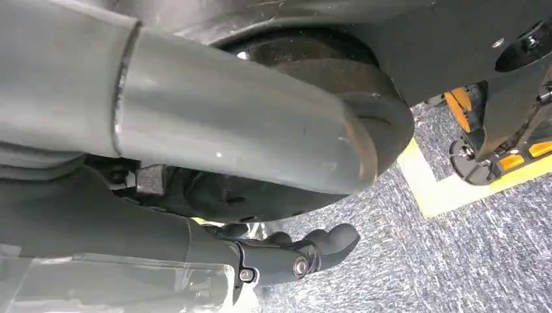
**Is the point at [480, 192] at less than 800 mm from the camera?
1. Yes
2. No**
1. Yes

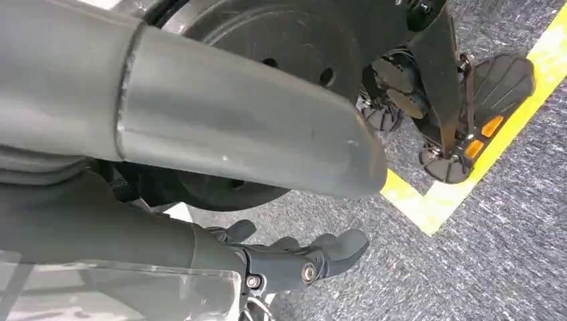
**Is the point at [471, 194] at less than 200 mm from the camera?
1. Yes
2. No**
2. No

